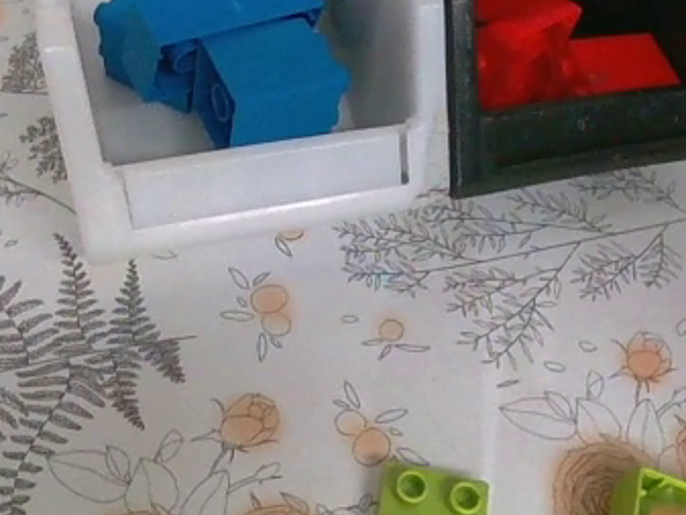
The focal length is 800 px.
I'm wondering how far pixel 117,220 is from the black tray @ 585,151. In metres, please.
0.164 m
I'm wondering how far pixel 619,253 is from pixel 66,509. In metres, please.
0.214 m
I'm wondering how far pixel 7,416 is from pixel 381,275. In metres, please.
0.131 m
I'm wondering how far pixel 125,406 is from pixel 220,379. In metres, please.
0.031 m
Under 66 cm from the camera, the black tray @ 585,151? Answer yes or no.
Yes
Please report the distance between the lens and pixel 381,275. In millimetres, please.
283 mm
